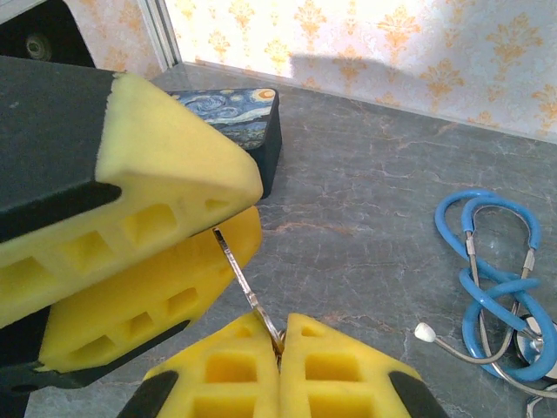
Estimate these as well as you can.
> Compute the depth of pixel <141, 249> in camera coordinates. Give it in mm.
70
> Compute the depth of pixel <468, 232> in camera coordinates. Give it in mm.
302
> Please estimate how far pixel <535, 313> lies from pixel <158, 17>. Give it in mm.
786
> How far into the scene is pixel <281, 225>, counting from the camera (mm)?
365
> From the camera, how far is pixel <266, 274> (mm)?
324
> How far away does pixel <535, 313> sit from the point where this was shot (mm)?
242
> does pixel <158, 17> exceed 1000 mm in distance from the camera
Write 1 for yes and 0 for no.
0
> Guess how far pixel <361, 340> is from the lens. Give it in mm.
271
